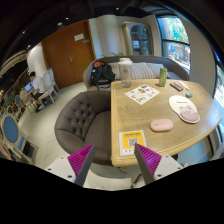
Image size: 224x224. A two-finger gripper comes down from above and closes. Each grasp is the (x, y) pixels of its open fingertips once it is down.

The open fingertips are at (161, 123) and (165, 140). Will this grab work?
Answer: No

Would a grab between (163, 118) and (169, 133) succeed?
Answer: Yes

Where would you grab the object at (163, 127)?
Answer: [[160, 118], [162, 133]]

